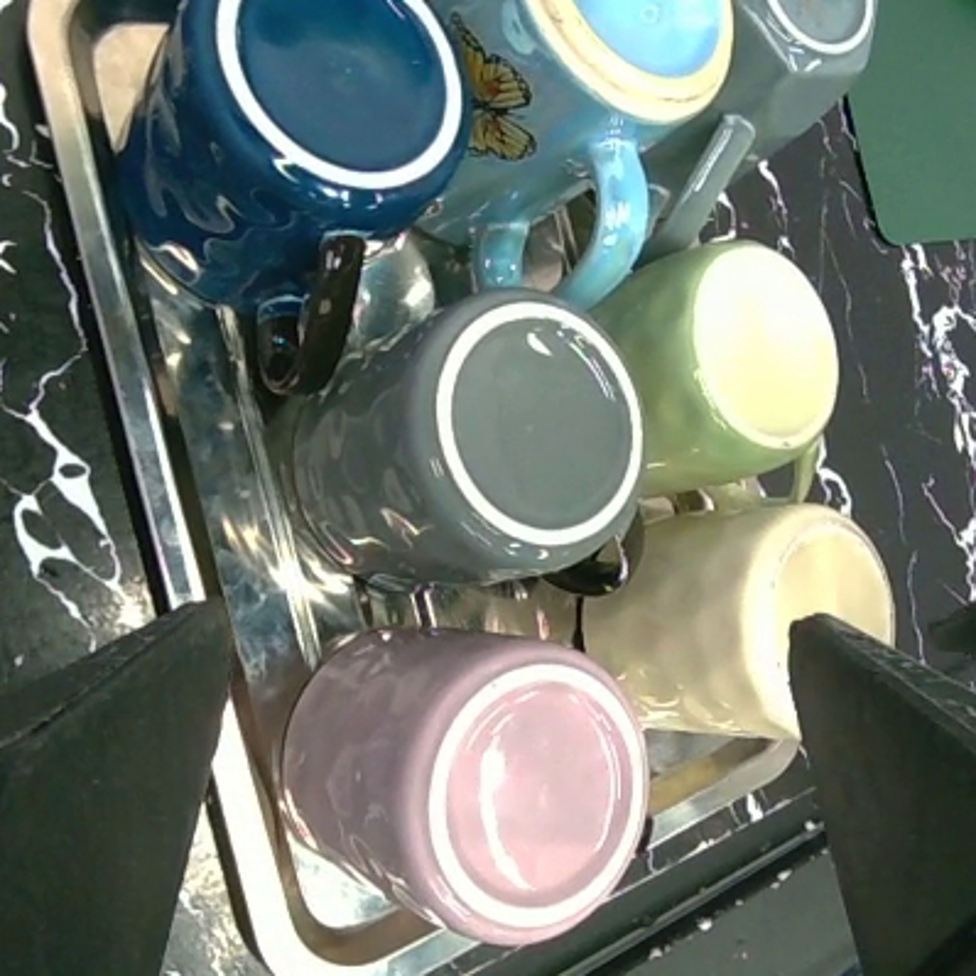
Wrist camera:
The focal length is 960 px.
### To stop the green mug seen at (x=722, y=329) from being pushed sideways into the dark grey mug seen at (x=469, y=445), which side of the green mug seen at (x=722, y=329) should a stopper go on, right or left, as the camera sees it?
Left

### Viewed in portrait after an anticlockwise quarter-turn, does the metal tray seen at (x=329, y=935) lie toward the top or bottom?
Bottom

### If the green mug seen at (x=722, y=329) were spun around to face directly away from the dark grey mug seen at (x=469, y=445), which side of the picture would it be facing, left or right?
Right

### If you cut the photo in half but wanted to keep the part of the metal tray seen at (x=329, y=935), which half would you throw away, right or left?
Right

